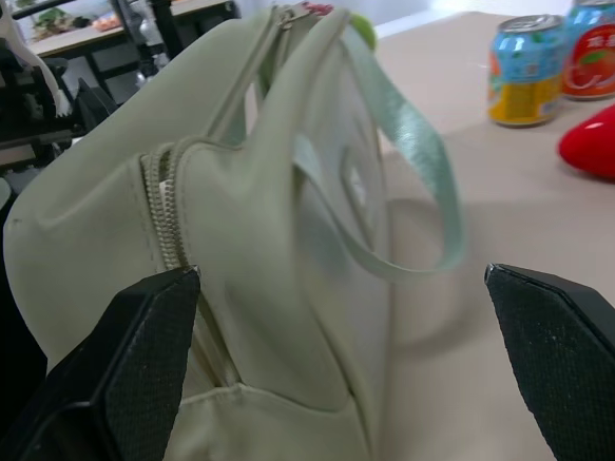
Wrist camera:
From where this photo was taken, how far away is the point at (x=231, y=306)? Answer in centimetres.
Answer:
12.3 centimeters.
I'm trying to figure out how much farther back the point at (x=262, y=406) is than the point at (x=561, y=289). Any idea? Answer in centimetres.
Answer:
6.6 centimeters.
Estimate depth: the point at (x=257, y=358). Answer in centimetres.
Answer:
13.0 centimeters.
Am I right that the point at (x=514, y=354) is closer to the camera than the point at (x=107, y=331), or not?
Answer:
No.
What's the distance from my viewpoint to the point at (x=258, y=394)? Answer in centimetres.
Answer:
13.9 centimeters.
How far apart, point to point, are the point at (x=107, y=331) and the point at (x=262, y=406)? Answer in centimetres.
Answer:
8.9 centimeters.
